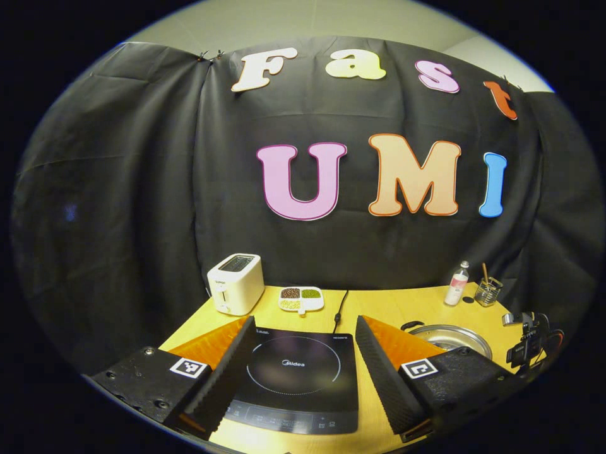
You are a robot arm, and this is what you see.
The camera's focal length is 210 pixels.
1. Depth of the cooktop @ <297, 372> from the viewer?
Looks like 30.2 centimetres.
2. Would you say the small divided dish @ <301, 299> lies more than 110 centimetres from where the camera is? (Y/N)
N
3. How much extra depth does the white toaster @ <235, 284> have over the pot @ <451, 337>?
Looks like 20.3 centimetres.
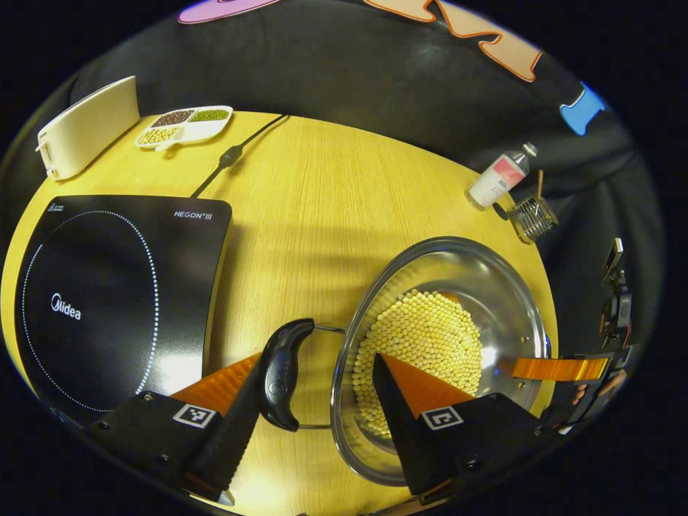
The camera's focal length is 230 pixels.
4. Depth of the surface at <198, 127> from the viewer?
Looks like 25.5 centimetres.
5. Would you say the surface at <429, 124> lies more than 71 centimetres from where the camera is? (Y/N)
N
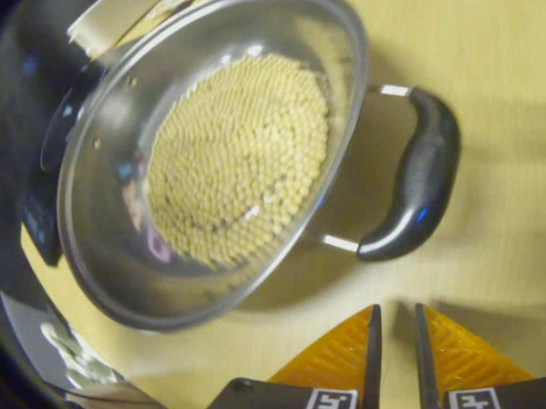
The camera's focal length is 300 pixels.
6. Depth of the surface at <302, 100> from the viewer?
Looks like 20.1 centimetres.
7. Would you say the surface at <399, 25> lies more than 10 centimetres from where the camera is? (Y/N)
Y
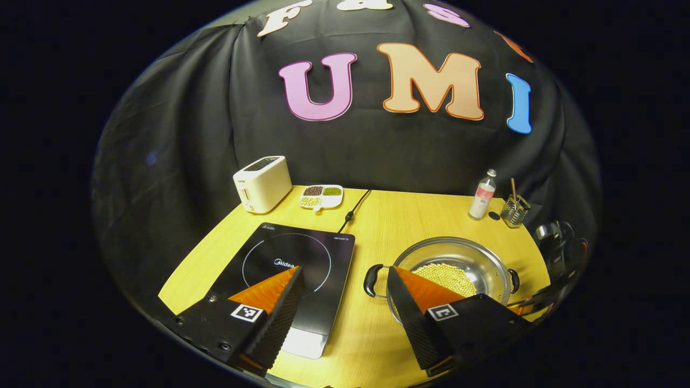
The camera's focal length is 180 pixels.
8. Depth of the black induction cooktop @ <291, 253> from the viewer?
Looks like 33.6 centimetres.
9. Would you say the small bottle @ <482, 194> lies more than 27 centimetres from where the camera is? (Y/N)
Y
